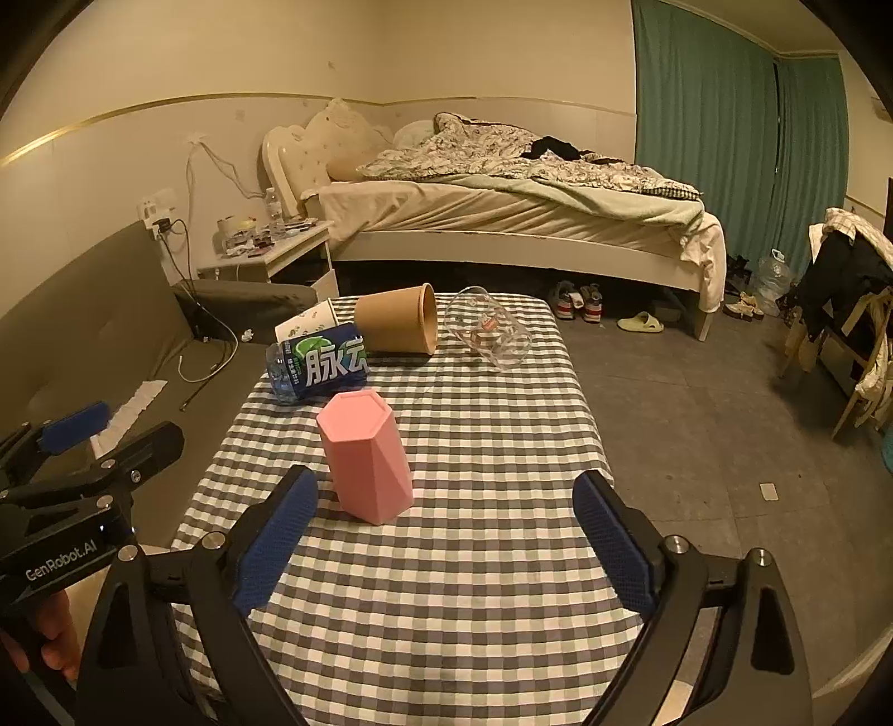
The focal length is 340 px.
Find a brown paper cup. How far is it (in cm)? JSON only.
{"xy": [395, 321], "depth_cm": 39.1}
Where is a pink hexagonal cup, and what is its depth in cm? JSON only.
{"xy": [358, 427], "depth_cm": 21.7}
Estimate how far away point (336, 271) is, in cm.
178.9
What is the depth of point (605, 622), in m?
0.178
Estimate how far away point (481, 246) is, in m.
1.364
